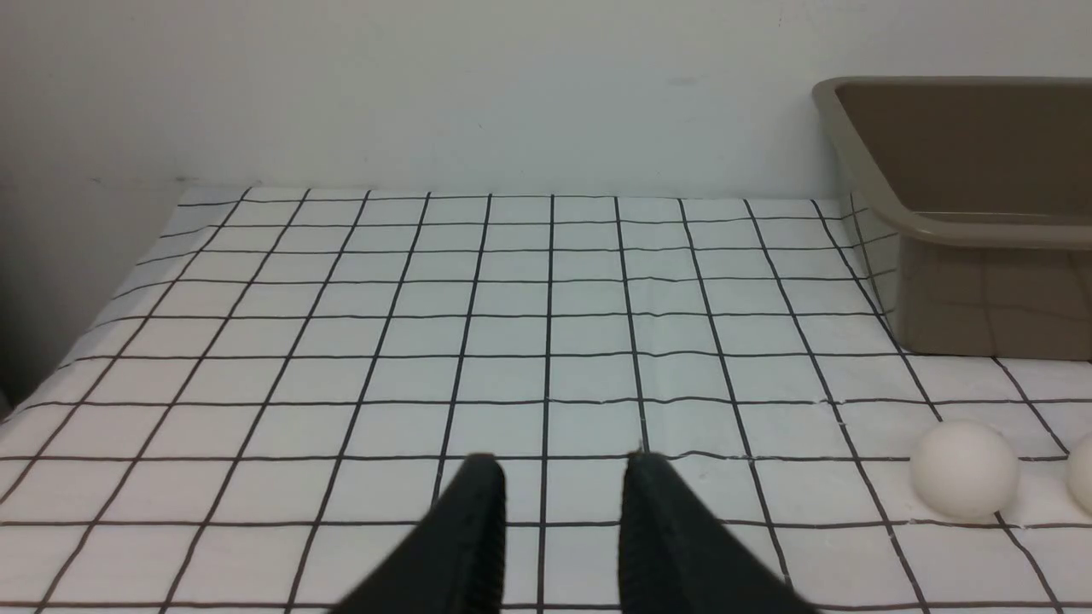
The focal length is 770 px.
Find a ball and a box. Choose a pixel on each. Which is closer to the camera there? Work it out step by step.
Ball: pixel (964, 469), depth ≈ 32.9 cm
Box: pixel (879, 205), depth ≈ 40.6 cm
Comparison: 32.9 < 40.6
Closer: ball
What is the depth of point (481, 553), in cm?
8.7
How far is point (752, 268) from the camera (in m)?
0.487
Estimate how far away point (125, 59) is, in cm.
54.6
